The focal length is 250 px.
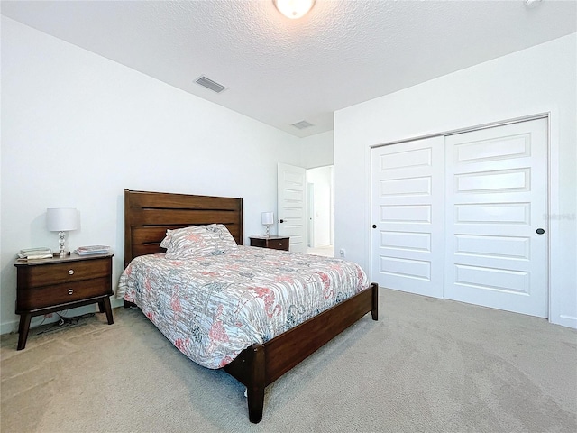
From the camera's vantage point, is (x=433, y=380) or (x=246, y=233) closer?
(x=433, y=380)

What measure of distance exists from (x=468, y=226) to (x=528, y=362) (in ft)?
5.26

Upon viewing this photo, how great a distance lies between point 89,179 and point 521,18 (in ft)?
14.6

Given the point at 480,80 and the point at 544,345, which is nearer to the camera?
the point at 544,345

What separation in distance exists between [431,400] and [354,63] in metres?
3.13

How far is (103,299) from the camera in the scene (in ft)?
7.88

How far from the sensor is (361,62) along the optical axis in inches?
112

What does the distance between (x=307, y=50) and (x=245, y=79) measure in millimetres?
949

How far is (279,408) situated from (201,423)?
41 cm

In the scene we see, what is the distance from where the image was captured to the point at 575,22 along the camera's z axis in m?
2.27

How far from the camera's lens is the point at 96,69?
276 centimetres

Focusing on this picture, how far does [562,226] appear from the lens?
2467 mm

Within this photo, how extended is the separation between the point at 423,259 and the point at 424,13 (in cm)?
269

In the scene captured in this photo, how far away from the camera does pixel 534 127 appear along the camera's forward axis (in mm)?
2648

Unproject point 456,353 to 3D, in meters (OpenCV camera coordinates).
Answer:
(1.29, 1.05, 1.94)

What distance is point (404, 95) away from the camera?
11.3 ft

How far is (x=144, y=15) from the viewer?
7.26ft

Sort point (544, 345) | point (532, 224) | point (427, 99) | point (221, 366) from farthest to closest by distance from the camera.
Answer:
point (427, 99), point (532, 224), point (544, 345), point (221, 366)

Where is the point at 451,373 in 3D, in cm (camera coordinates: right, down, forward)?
(109, 105, 169)

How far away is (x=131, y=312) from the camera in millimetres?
2736

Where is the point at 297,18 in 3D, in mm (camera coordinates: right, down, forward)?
(74, -1719, 2188)

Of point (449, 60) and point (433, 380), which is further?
point (449, 60)

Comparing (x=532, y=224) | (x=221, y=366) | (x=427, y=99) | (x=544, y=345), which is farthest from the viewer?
(x=427, y=99)
